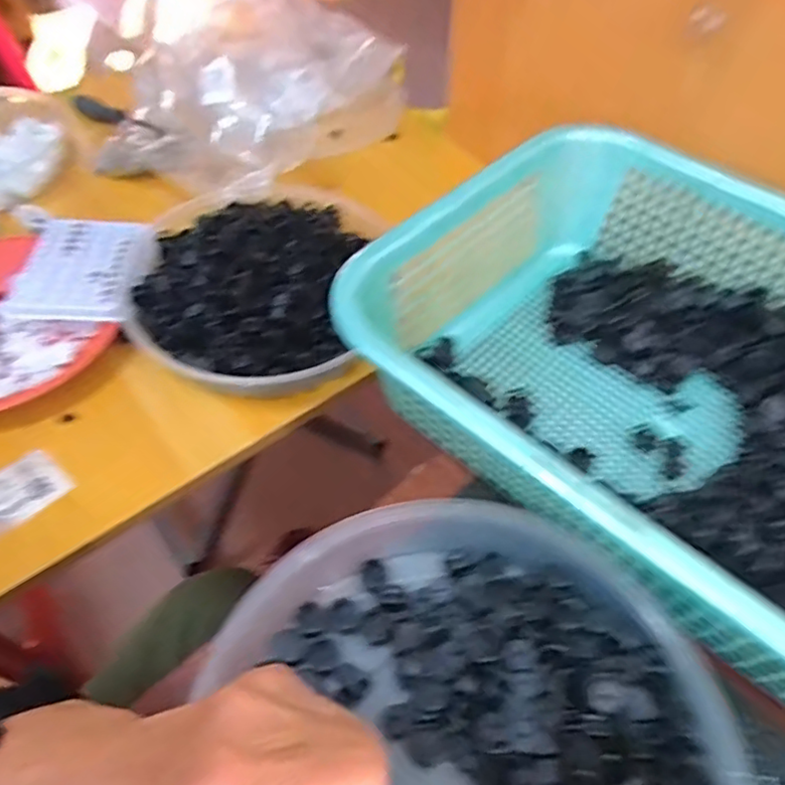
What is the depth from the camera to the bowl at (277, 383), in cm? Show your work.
Opposite edges: (151, 228), (387, 228)
True size across the line of sight ≈ 19.4 cm
Size in pixels = 387 - 151 = 236 px
Focal length ≈ 640 px
Distance from the camera = focal length · true size / size in pixels = 640 · 19.4 / 236 = 52.6 cm
